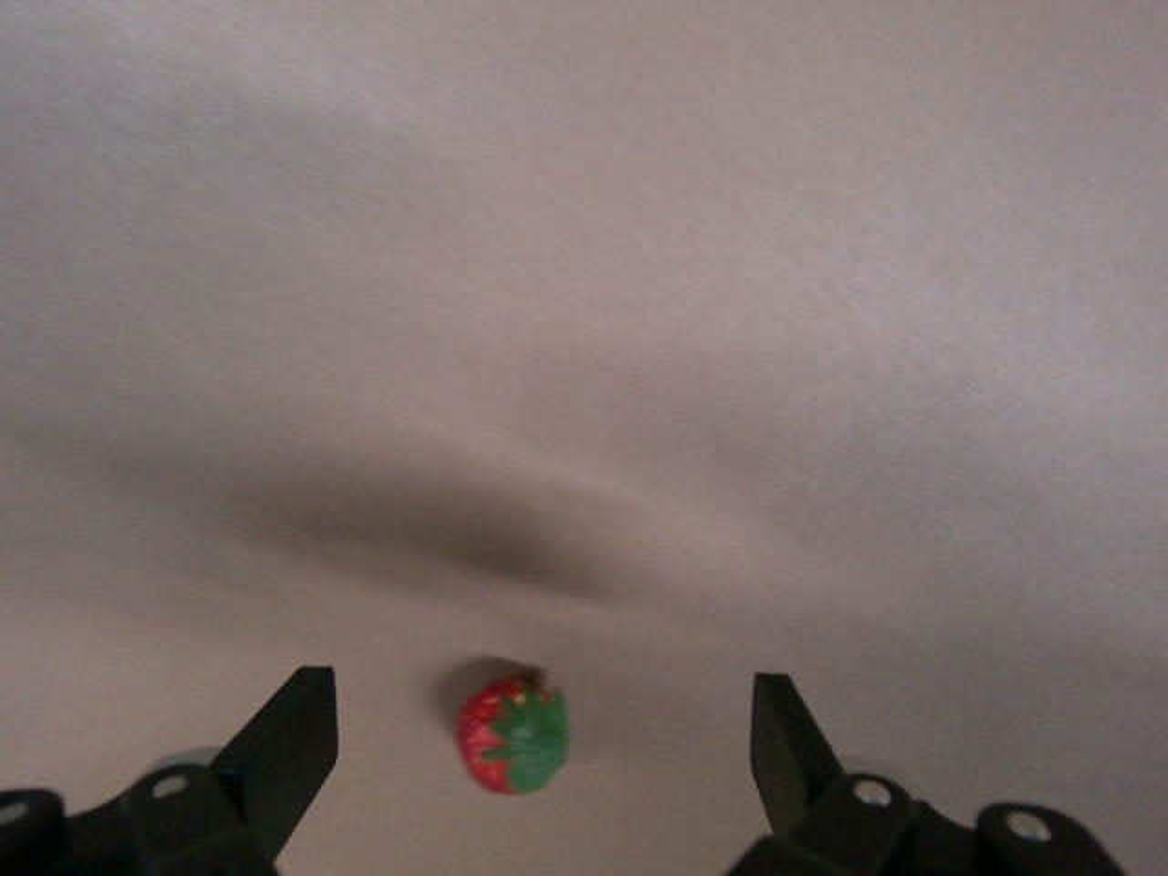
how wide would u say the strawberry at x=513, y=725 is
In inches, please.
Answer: 1.3 inches
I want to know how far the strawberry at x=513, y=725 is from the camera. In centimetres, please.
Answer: 20.5 centimetres
